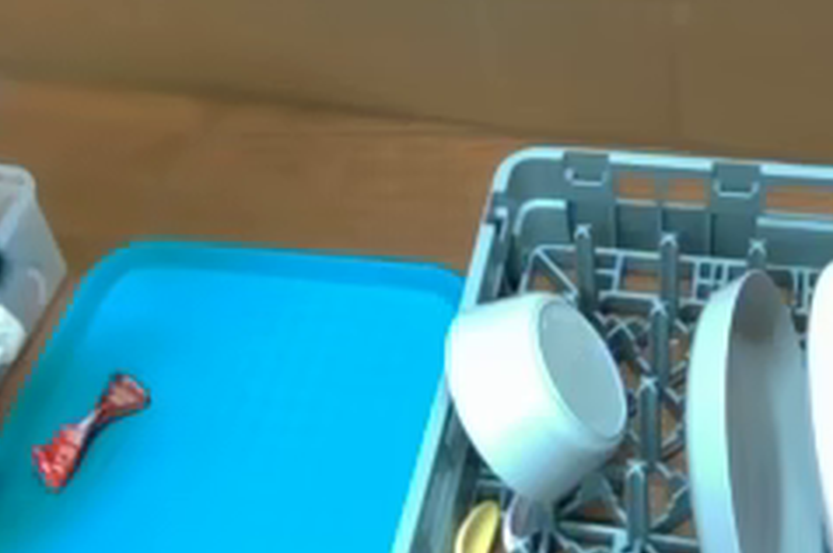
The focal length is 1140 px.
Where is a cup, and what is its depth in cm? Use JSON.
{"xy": [530, 369], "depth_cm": 59.0}
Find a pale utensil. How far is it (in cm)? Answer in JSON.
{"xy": [477, 533], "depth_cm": 63.2}
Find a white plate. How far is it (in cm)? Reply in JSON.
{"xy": [733, 467], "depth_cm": 50.9}
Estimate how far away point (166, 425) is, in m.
0.76
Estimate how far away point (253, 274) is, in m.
0.83
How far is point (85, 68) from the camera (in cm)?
103.3
